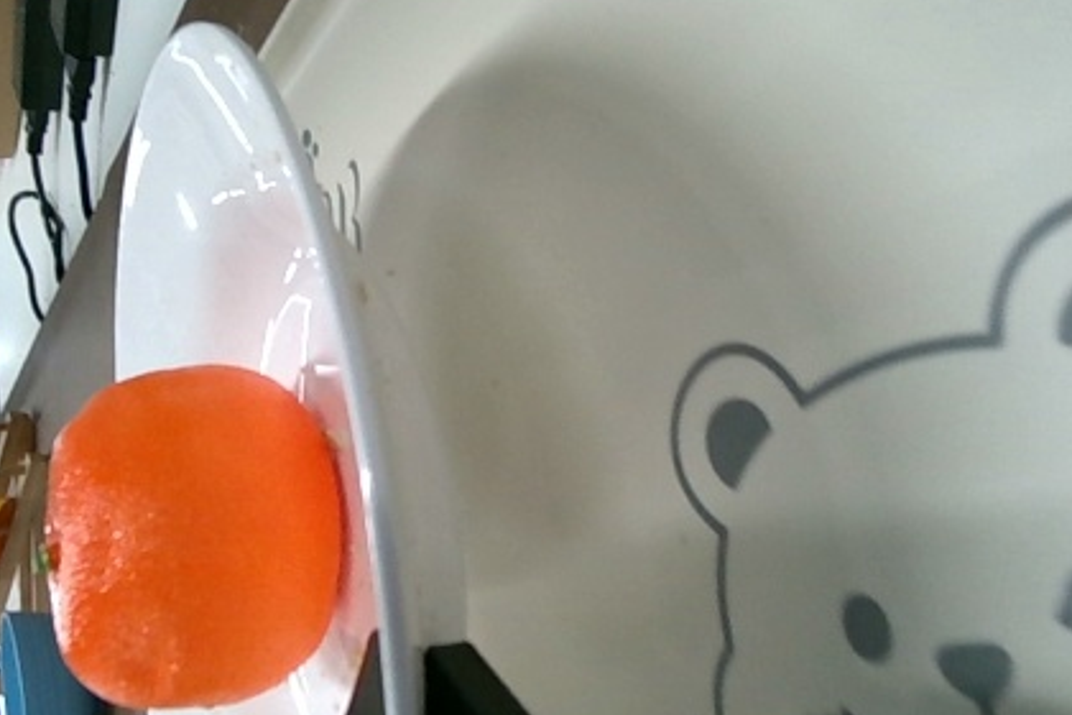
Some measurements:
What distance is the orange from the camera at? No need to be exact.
20 cm
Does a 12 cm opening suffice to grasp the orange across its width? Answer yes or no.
Yes
